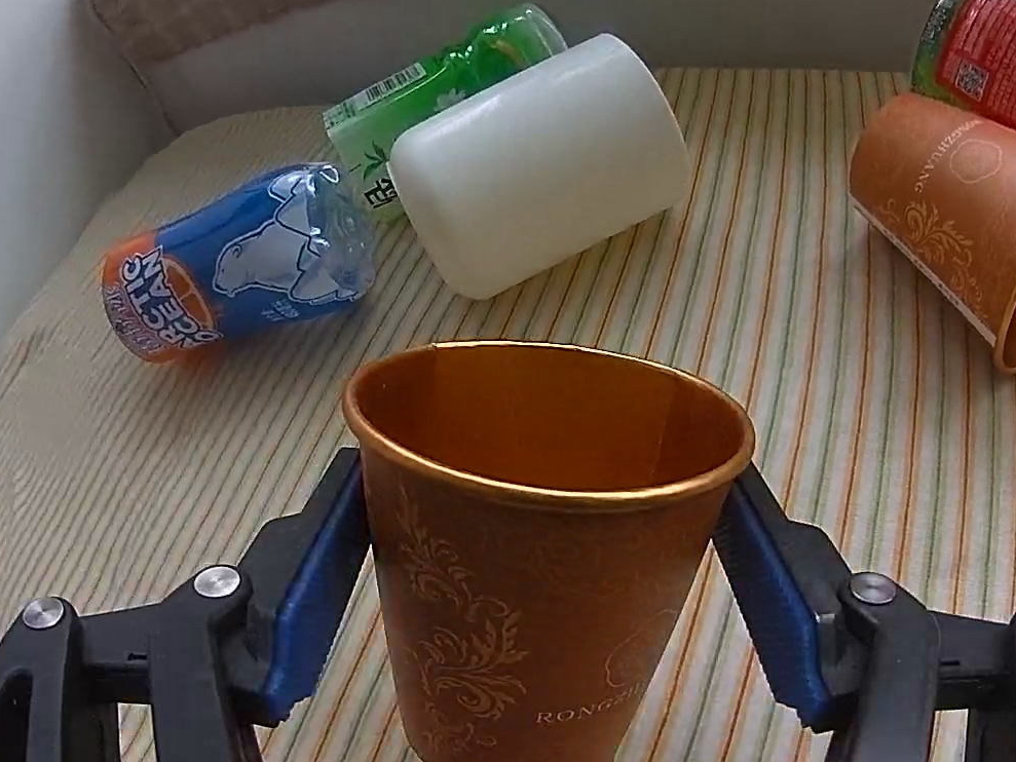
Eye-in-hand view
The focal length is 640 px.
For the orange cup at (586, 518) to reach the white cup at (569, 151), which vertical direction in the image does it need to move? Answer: up
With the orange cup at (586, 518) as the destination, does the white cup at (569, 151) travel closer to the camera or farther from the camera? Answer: closer
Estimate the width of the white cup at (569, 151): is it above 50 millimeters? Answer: yes
